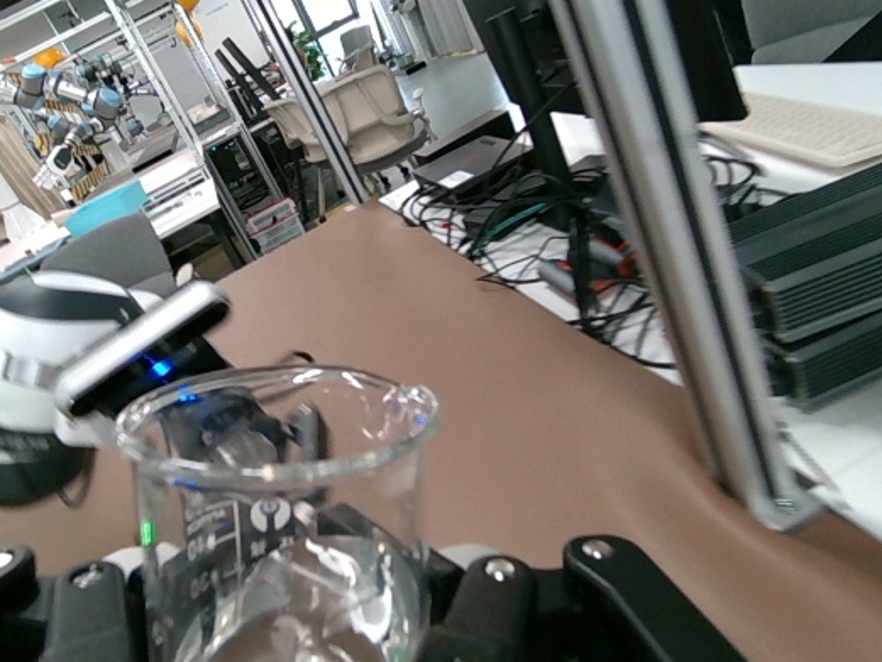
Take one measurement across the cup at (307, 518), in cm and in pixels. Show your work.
True span ≈ 4.4 cm
Endpoints: (139, 518), (418, 518)
Span in pixels = 418 − 139 = 279 px
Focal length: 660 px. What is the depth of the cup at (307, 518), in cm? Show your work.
Depth = focal length × true span / span in pixels = 660 × 4.4 / 279 = 10.4 cm
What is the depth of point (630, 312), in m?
0.72
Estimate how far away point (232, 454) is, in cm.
12.8
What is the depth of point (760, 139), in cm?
94.0
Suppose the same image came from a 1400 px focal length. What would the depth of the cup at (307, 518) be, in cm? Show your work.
Depth = focal length × true span / span in pixels = 1400 × 4.4 / 279 = 22.1 cm
